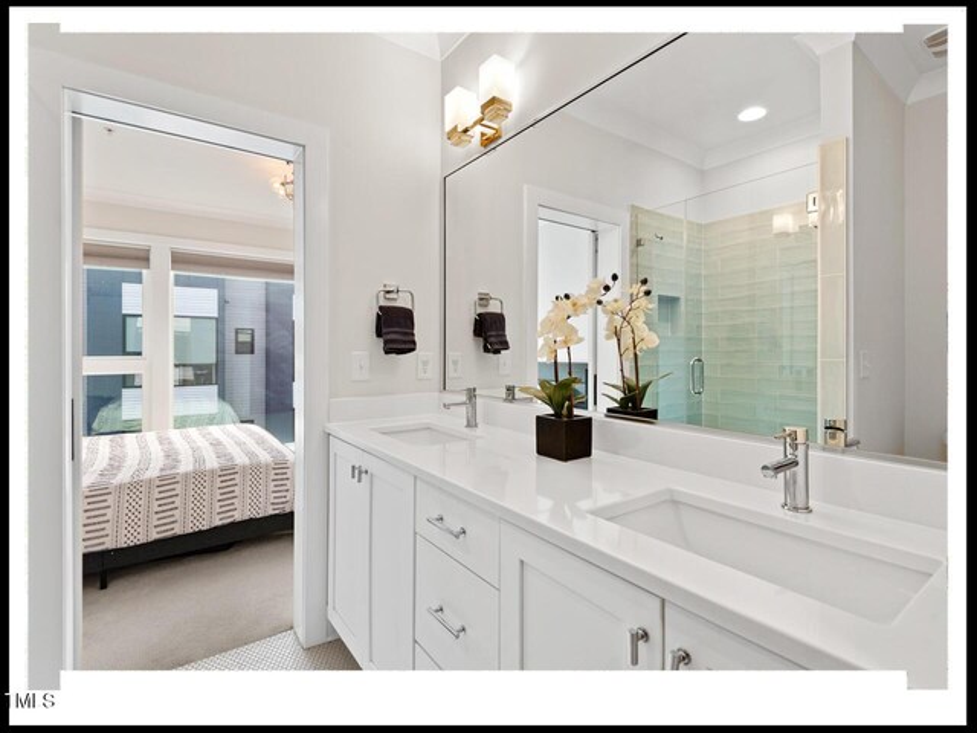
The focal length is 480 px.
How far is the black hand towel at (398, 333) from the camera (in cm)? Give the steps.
Edge pixels: (395, 305), (395, 355)
Physical size ≈ 20.9 cm
Size in pixels = 355 - 305 = 50 px
Depth = focal length · physical size / size in pixels = 480 · 20.9 / 50 = 200.6 cm
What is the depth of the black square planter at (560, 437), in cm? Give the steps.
Edge pixels: (535, 437), (592, 437)
Physical size ≈ 16.3 cm
Size in pixels = 592 - 535 = 57 px
Depth = focal length · physical size / size in pixels = 480 · 16.3 / 57 = 137.3 cm
